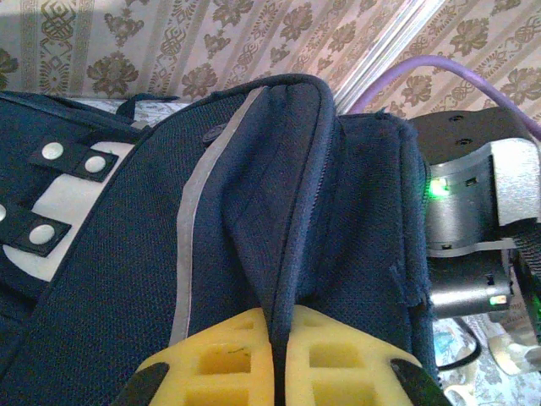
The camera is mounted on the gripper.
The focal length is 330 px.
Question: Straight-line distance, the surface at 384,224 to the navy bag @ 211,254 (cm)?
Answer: roughly 5.9 cm

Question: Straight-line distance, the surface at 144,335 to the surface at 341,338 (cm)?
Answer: roughly 8.4 cm

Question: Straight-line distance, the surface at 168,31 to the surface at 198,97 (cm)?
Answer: roughly 14.2 cm

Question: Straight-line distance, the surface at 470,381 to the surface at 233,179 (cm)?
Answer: roughly 52.4 cm

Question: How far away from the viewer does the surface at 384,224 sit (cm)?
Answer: roughly 10.0 cm

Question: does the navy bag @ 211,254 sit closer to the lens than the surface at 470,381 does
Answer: yes

